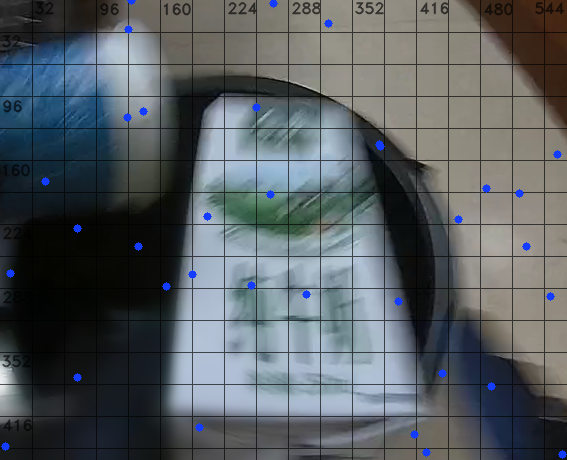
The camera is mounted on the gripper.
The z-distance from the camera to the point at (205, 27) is 0.669 metres.
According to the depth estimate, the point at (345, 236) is 0.130 metres from the camera.
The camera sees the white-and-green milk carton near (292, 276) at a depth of 0.117 metres.
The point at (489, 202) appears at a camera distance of 0.554 metres.
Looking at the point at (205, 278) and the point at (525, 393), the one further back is the point at (205, 278).
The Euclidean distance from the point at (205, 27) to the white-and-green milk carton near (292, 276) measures 0.651 metres.
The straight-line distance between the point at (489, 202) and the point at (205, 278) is 0.523 metres.
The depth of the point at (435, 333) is 0.215 metres.
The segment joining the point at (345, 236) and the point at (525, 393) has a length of 0.065 metres.
